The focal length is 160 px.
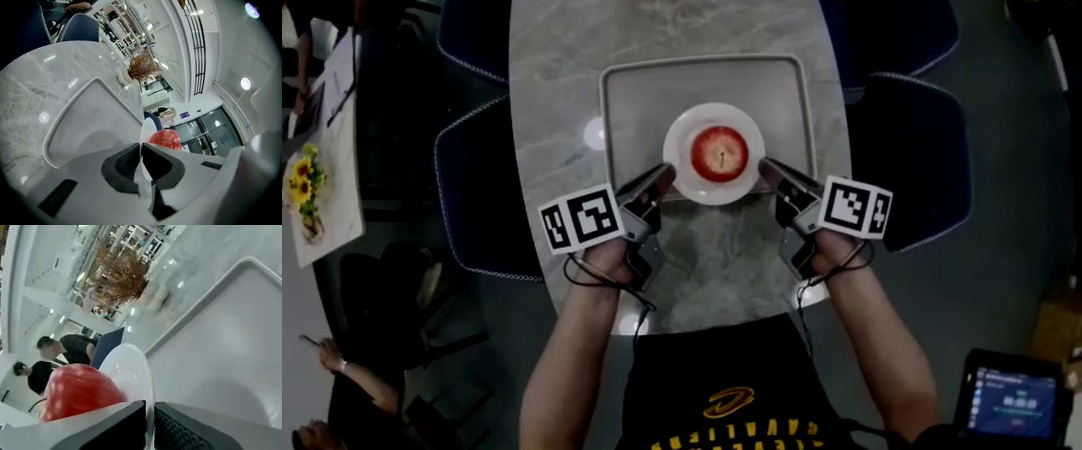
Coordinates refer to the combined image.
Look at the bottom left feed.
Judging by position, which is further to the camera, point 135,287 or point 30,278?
point 30,278

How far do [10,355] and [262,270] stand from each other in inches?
168.92

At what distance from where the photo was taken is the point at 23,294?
7.770 feet

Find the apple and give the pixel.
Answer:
(78,390)

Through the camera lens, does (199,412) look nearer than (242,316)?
Yes

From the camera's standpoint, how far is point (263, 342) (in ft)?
0.42

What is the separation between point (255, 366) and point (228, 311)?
0.09 m

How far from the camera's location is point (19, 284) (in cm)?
222.1

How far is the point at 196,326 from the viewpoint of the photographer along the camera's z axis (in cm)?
23.7

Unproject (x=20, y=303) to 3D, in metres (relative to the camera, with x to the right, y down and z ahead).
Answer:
(-2.118, -0.548, 2.447)

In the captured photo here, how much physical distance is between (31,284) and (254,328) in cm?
321.8

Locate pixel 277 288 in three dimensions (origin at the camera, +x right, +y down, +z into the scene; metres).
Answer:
(0.141, -0.048, 0.130)

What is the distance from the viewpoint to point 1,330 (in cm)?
269.3

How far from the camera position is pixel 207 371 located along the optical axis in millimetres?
183

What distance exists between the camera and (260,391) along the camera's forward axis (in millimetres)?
115

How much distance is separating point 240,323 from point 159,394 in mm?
164

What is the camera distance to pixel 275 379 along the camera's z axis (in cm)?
10.7

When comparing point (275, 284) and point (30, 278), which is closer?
point (275, 284)
